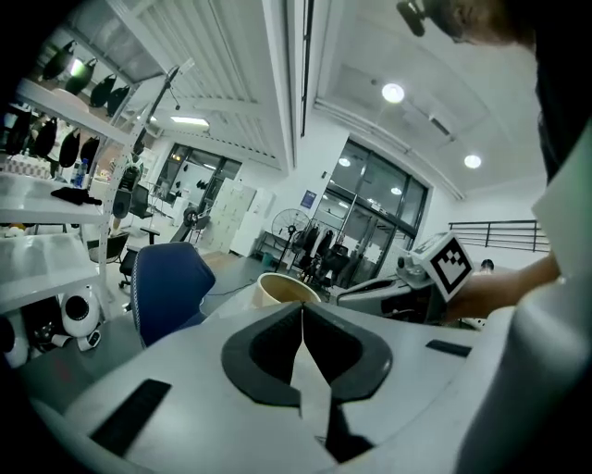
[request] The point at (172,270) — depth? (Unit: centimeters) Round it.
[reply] ~44 centimetres
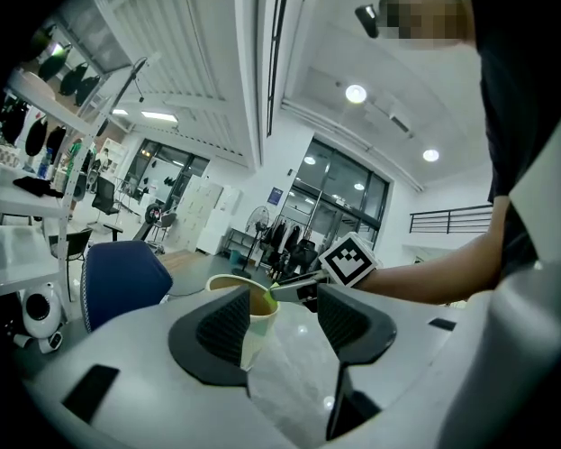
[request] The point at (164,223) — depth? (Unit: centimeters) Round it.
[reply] ~259 centimetres
